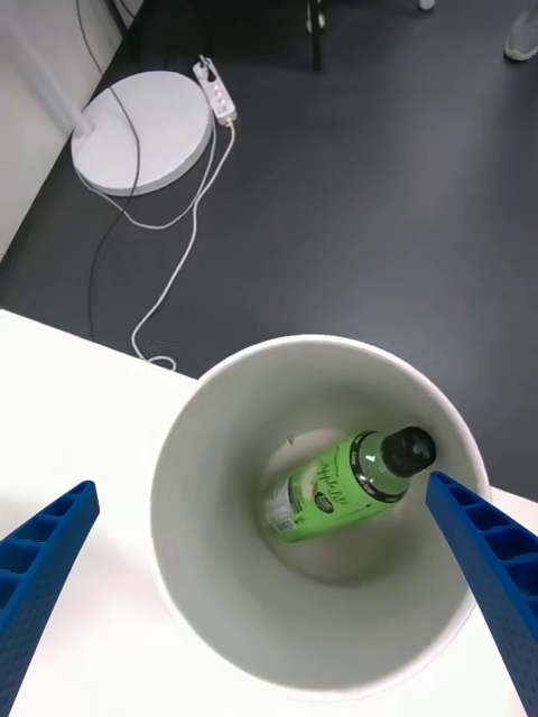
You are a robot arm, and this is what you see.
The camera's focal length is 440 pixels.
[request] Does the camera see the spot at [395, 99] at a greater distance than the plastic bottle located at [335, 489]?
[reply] yes
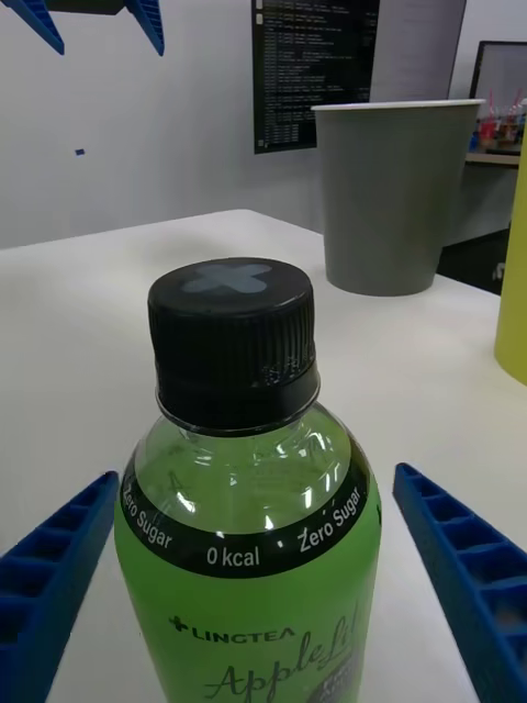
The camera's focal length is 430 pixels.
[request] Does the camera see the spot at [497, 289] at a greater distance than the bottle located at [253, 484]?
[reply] yes
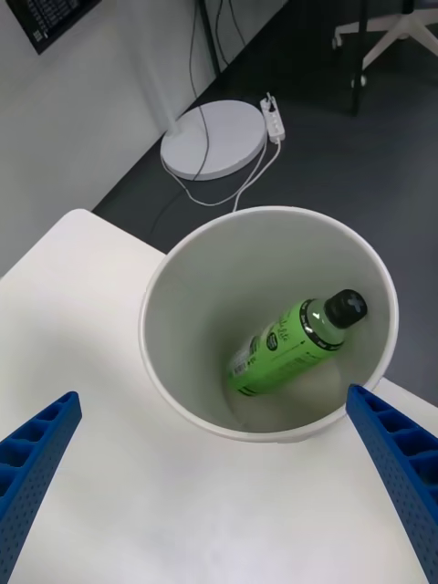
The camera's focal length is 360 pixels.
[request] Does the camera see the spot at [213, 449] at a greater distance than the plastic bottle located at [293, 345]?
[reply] yes
